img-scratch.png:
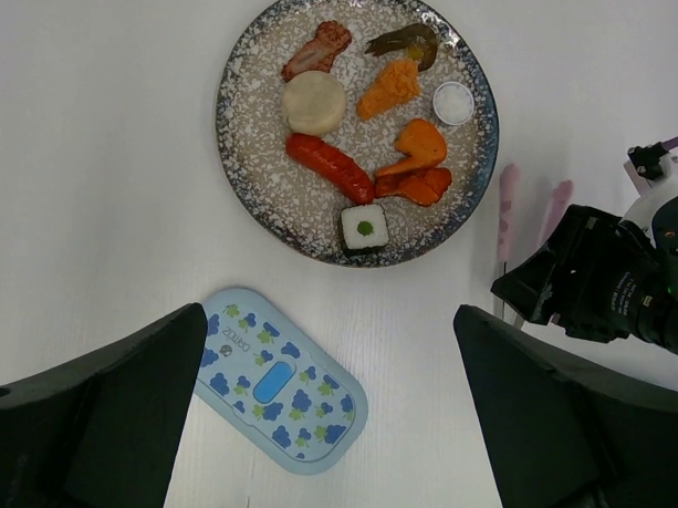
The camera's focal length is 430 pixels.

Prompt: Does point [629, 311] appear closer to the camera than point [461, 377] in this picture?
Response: yes

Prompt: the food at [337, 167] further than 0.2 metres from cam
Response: yes

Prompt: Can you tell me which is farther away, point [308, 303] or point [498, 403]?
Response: point [308, 303]

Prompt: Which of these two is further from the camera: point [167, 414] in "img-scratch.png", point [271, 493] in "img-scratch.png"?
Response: point [271, 493] in "img-scratch.png"

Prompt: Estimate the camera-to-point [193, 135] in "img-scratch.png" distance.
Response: 0.398 metres

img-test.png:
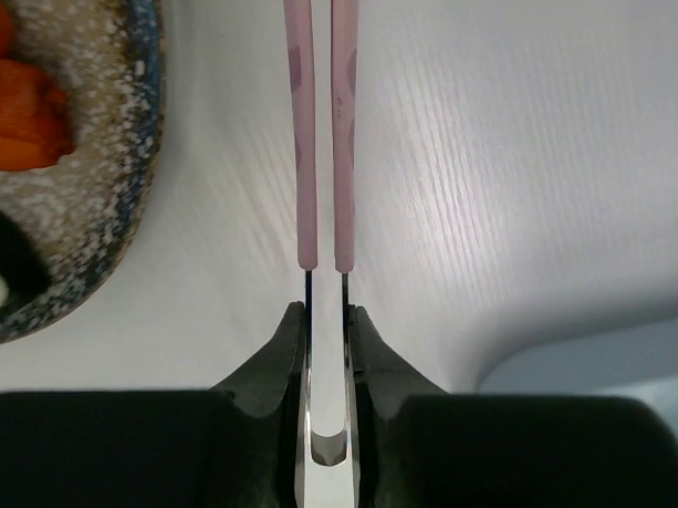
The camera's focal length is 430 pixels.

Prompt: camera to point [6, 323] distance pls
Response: 0.197 metres

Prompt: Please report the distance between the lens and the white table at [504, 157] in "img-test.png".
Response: 0.177 metres

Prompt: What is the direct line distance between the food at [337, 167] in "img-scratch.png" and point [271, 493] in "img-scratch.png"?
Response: 0.300 metres

